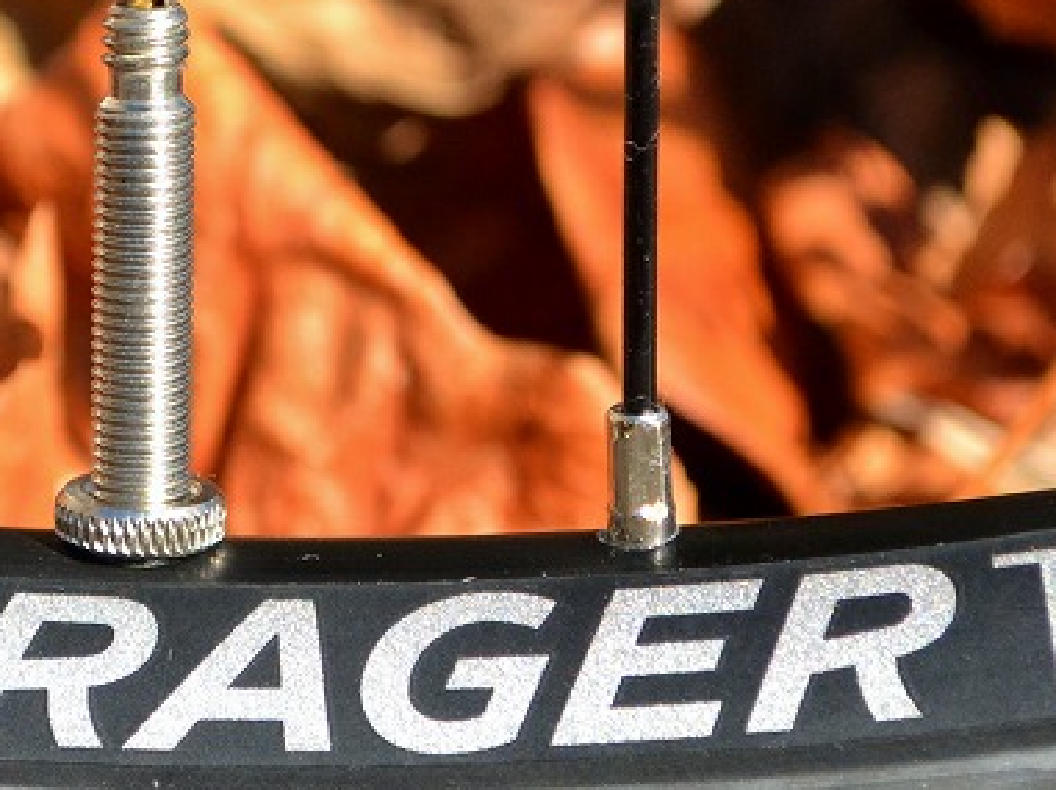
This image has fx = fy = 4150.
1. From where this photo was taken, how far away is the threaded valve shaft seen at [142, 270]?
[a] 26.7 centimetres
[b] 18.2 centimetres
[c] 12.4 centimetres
a
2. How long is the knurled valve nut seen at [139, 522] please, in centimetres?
1.0 centimetres.
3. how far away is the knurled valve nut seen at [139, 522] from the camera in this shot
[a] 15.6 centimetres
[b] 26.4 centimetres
b
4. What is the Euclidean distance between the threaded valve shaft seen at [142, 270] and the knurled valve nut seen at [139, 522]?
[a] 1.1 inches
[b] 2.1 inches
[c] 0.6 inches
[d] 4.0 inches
c
